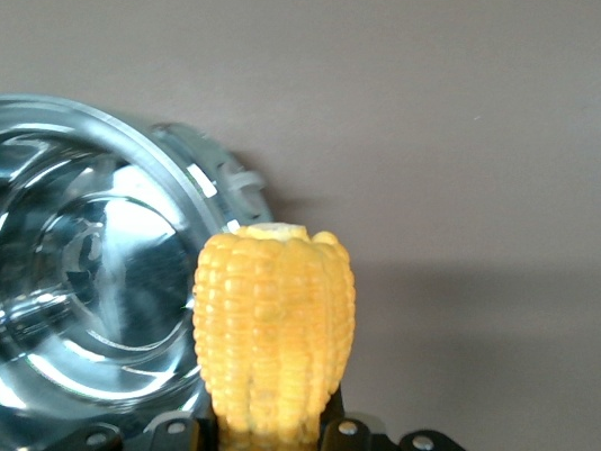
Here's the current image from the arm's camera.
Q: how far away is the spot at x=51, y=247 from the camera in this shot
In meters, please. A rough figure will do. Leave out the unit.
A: 0.33
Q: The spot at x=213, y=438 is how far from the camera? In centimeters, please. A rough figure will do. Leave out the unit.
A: 12
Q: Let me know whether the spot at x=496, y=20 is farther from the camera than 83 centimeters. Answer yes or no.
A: No.
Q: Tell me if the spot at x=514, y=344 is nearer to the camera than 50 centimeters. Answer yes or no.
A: Yes.
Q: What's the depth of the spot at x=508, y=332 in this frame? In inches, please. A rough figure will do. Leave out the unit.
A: 14
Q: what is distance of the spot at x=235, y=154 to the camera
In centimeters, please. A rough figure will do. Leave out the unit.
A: 36
